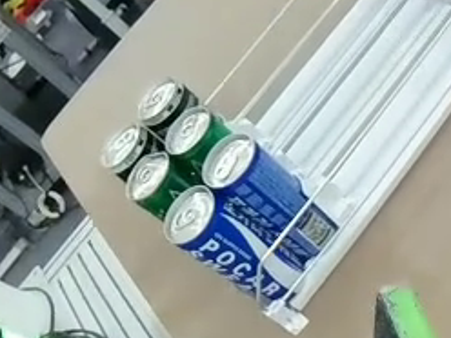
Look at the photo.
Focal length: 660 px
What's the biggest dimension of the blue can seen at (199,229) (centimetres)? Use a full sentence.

Lengthwise, the blue can seen at (199,229) comes in at around 12.6 centimeters.

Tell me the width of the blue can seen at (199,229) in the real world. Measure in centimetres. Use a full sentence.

The real-world width of the blue can seen at (199,229) is close to 4.3 centimeters.

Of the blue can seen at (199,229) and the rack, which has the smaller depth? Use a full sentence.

Of the blue can seen at (199,229) and the rack, nearest the camera position is the blue can.

